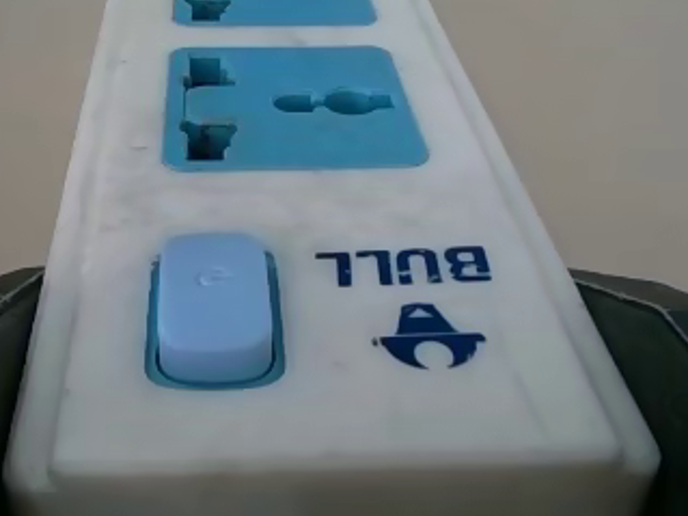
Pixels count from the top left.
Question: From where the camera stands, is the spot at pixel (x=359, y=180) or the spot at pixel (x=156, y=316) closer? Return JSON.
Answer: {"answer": "spot at pixel (x=156, y=316)"}

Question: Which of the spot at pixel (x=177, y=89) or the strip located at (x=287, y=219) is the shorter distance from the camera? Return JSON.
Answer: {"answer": "strip located at (x=287, y=219)"}

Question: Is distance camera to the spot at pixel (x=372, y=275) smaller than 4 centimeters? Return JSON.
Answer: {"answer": false}

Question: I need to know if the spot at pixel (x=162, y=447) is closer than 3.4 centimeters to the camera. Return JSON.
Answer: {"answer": false}

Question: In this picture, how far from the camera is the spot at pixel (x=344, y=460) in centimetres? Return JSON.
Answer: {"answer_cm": 7.0}

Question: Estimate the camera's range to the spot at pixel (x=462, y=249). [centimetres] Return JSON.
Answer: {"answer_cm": 9.1}

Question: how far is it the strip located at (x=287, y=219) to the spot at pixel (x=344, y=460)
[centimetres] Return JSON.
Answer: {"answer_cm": 3.2}

